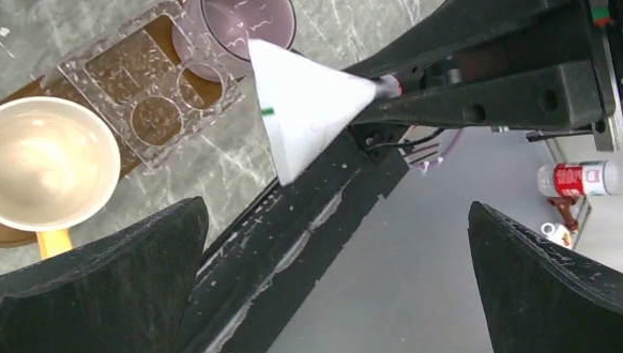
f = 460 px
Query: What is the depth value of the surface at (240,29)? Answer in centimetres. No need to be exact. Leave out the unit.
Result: 47
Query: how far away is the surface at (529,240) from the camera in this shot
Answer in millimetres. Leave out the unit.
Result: 103
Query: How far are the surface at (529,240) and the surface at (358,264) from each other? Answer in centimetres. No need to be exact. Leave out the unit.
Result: 49
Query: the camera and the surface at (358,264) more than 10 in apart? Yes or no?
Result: yes
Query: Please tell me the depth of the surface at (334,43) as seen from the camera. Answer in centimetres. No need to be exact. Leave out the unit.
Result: 59
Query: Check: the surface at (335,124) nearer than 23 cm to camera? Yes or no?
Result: yes
